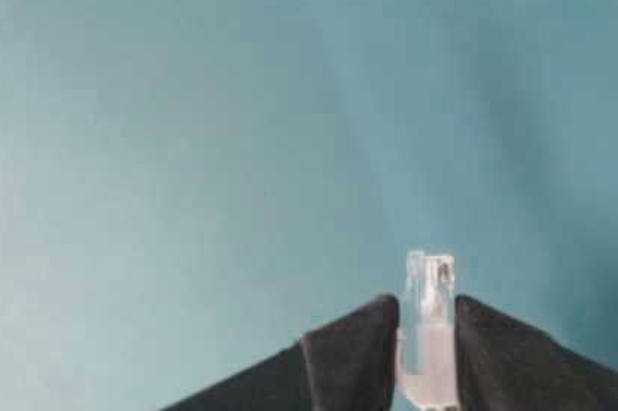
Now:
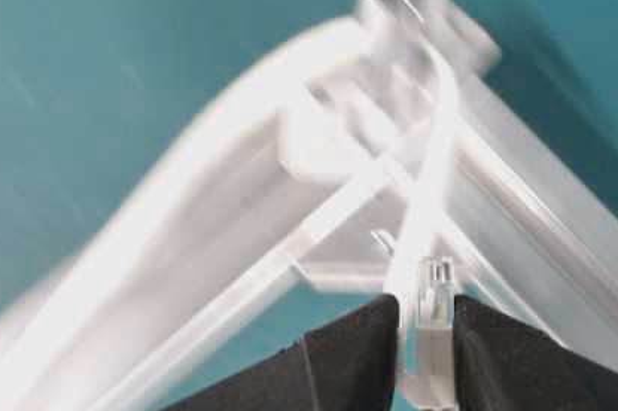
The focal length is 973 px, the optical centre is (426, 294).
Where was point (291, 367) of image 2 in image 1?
on the gripper
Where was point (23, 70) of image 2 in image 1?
out of view
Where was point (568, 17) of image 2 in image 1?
out of view
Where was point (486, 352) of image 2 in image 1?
on the gripper
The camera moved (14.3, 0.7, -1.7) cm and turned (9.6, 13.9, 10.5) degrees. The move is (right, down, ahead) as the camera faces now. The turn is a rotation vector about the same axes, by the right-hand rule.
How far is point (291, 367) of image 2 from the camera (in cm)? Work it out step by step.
Same point in image 1: it moves with the camera, so can't triangulate
Depth ~ 10.8 cm
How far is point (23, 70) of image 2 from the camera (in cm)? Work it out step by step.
Same point in image 1: out of view, so can't triangulate
Depth ~ 23.4 cm
